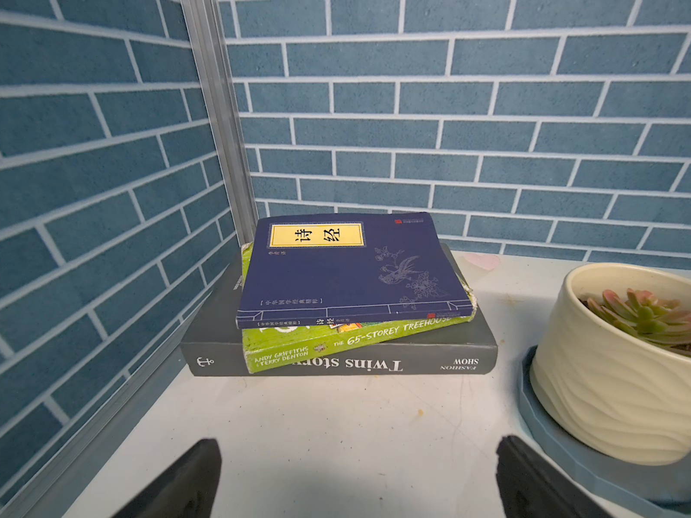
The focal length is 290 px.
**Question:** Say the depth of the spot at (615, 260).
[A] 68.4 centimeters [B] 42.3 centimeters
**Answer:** B

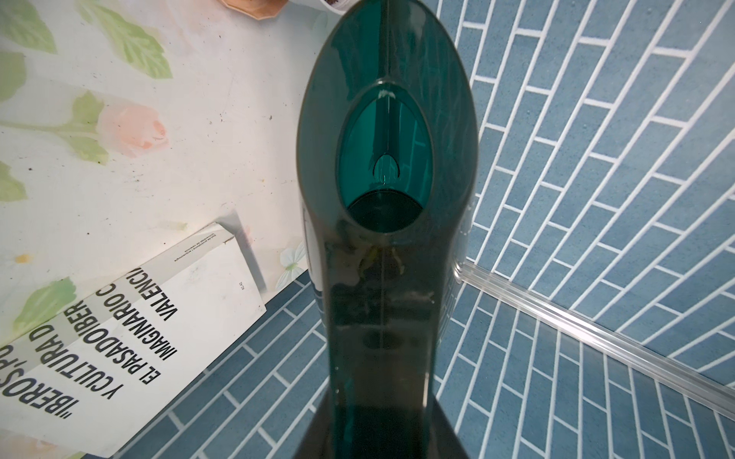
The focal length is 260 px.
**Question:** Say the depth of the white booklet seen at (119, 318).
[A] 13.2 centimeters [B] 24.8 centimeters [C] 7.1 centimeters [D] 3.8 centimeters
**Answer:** B

